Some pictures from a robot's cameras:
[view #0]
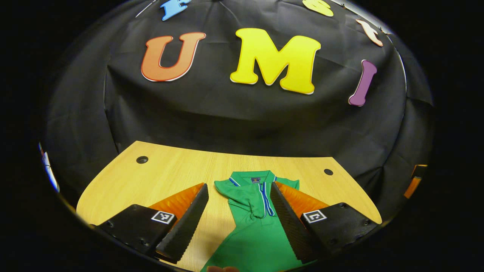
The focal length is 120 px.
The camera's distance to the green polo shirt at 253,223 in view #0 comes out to 9.5 inches.
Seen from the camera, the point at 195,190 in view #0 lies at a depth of 4.7 inches.
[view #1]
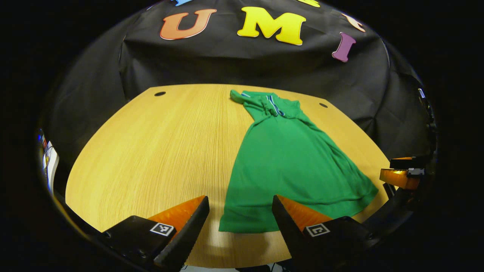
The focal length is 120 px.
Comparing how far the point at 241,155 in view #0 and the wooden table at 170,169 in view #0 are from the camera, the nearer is the wooden table at 170,169 in view #0.
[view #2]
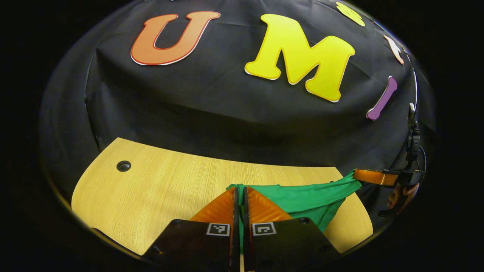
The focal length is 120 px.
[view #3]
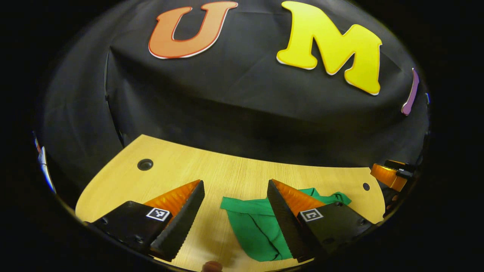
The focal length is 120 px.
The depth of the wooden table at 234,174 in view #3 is 13.4 inches.
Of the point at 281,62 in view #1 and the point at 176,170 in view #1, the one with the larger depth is the point at 281,62 in view #1.
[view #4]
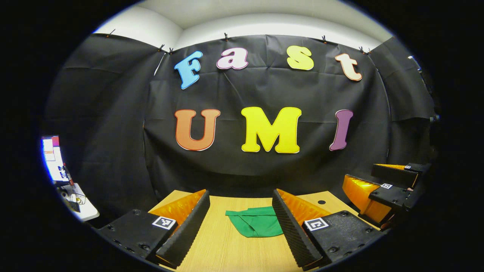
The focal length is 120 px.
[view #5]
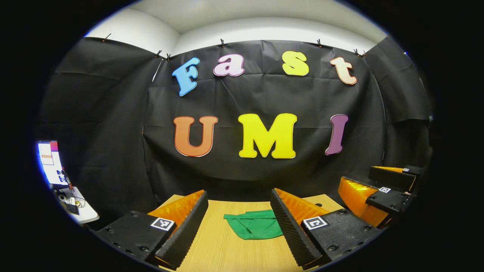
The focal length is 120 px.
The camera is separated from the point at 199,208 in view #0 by 3.9 inches.
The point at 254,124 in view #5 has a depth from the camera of 26.6 inches.
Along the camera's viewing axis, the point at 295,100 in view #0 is 17.7 inches out.
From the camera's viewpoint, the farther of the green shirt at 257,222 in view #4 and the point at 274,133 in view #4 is the point at 274,133 in view #4.
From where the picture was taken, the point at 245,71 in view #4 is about 24.9 inches away.
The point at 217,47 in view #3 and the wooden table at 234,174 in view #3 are 15.4 inches apart.
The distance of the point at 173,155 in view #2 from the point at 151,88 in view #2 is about 10.8 inches.
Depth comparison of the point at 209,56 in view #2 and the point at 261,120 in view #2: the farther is the point at 261,120 in view #2.
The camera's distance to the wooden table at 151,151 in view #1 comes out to 7.7 inches.
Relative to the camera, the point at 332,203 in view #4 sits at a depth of 17.6 inches.
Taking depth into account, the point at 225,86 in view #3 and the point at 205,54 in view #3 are 4.5 inches apart.
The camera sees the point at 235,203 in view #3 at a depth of 9.9 inches.
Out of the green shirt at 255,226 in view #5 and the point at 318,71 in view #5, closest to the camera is the green shirt at 255,226 in view #5.
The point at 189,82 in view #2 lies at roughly 10.6 inches from the camera.
